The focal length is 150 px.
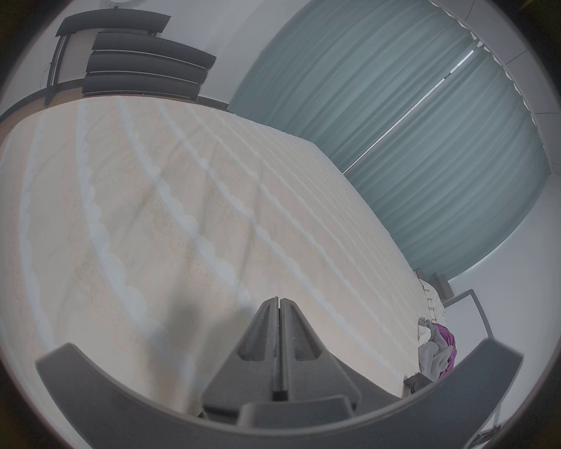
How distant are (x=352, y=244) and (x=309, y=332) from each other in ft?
1.161

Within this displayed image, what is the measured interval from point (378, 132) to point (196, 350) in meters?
1.563

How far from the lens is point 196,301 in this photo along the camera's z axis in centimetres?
10.4

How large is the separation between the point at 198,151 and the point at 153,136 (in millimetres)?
75

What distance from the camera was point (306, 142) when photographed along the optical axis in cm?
87.2

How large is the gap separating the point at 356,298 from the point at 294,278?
0.151 metres

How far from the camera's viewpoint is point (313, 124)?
1.267 m

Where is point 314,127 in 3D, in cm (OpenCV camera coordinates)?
(33.0, -92.6, 127.2)

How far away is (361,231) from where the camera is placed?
19.18 inches

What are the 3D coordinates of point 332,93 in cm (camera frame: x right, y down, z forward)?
(47.4, -118.3, 106.7)

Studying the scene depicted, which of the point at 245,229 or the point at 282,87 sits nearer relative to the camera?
the point at 245,229

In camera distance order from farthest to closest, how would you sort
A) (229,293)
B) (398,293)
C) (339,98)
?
1. (339,98)
2. (398,293)
3. (229,293)

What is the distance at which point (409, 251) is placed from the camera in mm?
1231

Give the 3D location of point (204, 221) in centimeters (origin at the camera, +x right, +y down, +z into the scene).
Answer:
(-8.1, -0.3, 15.0)

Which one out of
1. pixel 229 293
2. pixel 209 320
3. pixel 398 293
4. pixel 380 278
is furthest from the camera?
pixel 398 293

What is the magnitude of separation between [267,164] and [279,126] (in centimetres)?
143.5

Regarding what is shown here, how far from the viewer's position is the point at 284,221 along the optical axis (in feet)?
0.785

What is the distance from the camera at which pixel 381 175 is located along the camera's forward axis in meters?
1.144

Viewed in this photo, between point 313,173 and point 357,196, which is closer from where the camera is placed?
point 313,173

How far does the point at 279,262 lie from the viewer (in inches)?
7.25

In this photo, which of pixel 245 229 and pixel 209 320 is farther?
pixel 245 229

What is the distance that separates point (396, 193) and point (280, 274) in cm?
144.5

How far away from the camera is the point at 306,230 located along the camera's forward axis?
0.865 feet
